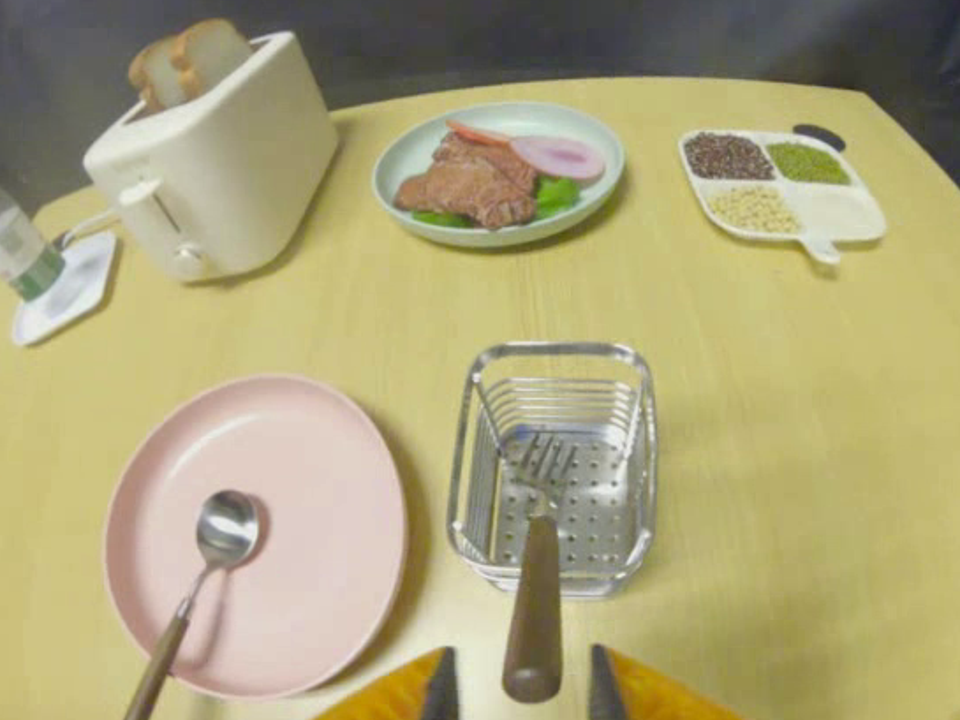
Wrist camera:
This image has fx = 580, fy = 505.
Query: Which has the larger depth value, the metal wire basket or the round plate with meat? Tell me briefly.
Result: The round plate with meat is farther.
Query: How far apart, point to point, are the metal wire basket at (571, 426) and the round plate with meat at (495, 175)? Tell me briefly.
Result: Roughly 9.2 inches.
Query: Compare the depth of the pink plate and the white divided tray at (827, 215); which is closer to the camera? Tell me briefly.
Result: Looks like the pink plate.
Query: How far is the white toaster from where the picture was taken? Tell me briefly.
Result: Somewhere near 12.8 inches.
